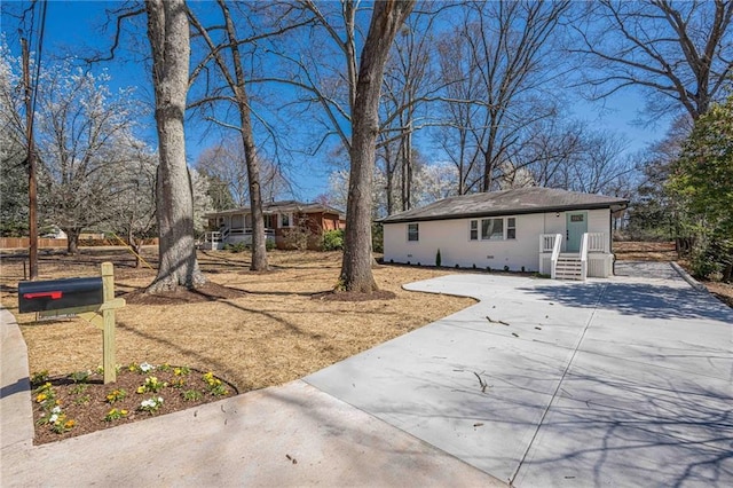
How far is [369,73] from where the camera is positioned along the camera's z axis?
7.04 meters

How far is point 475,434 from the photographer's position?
224 cm

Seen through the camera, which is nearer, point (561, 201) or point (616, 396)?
point (616, 396)

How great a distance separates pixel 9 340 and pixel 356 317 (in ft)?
15.2

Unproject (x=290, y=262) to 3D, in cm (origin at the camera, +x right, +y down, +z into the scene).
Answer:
(-397, 98, 1723)

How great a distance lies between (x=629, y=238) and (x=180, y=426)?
3481cm

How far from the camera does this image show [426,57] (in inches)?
762

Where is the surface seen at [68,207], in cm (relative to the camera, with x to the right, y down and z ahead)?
(-1264, -153, 1402)

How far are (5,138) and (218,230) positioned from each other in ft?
51.2

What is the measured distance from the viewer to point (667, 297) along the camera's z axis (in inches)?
287

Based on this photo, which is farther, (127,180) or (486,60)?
(486,60)

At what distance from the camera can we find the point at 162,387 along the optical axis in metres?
2.86

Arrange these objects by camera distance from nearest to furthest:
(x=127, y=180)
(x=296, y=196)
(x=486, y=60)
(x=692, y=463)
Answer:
1. (x=692, y=463)
2. (x=296, y=196)
3. (x=127, y=180)
4. (x=486, y=60)

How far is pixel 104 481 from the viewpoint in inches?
70.5

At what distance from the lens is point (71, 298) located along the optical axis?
2541mm

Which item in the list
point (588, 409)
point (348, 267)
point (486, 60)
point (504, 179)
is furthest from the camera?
point (504, 179)

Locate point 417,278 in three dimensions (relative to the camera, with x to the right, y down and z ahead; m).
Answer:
(1.72, 1.18, 11.19)

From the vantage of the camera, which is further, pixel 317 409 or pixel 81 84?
pixel 81 84

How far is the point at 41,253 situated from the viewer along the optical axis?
20.5 meters

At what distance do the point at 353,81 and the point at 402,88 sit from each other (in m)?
8.90

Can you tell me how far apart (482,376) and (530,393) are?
0.47m

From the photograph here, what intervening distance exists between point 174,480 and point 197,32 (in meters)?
13.2

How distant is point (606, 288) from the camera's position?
28.5 ft
